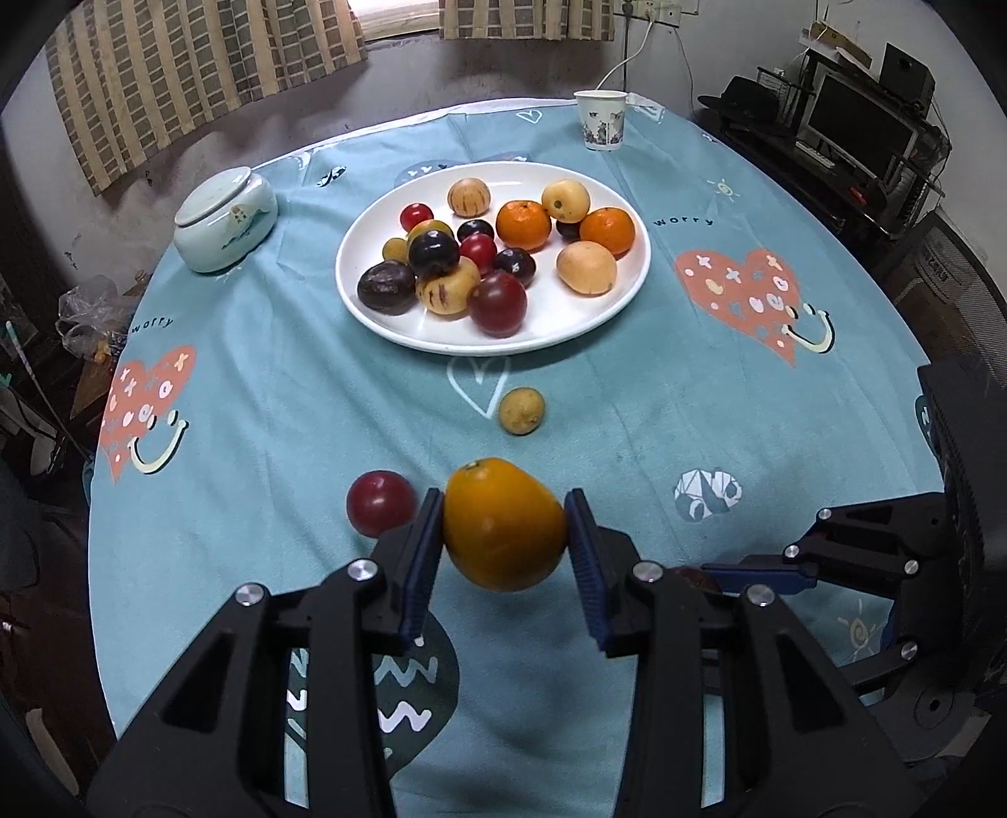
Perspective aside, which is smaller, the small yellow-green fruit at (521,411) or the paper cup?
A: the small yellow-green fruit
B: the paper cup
A
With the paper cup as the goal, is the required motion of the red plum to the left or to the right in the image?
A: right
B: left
A
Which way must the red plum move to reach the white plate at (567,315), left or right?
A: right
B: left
A
